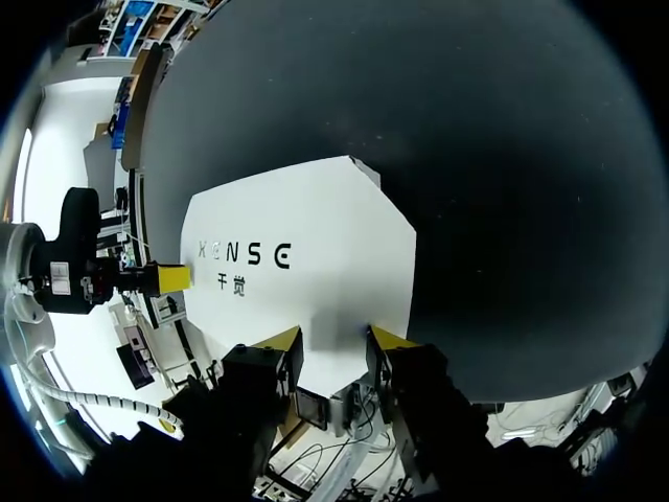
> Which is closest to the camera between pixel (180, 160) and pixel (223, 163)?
pixel (223, 163)
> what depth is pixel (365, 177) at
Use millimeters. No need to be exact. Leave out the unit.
114
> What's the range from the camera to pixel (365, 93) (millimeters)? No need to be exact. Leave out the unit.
136
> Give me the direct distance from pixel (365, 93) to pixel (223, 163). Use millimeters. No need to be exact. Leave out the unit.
187
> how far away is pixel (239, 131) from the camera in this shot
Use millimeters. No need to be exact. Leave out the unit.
207
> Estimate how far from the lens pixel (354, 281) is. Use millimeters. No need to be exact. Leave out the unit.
119
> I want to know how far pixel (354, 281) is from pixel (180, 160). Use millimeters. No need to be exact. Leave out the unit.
389
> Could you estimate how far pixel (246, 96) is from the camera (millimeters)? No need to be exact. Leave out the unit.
195
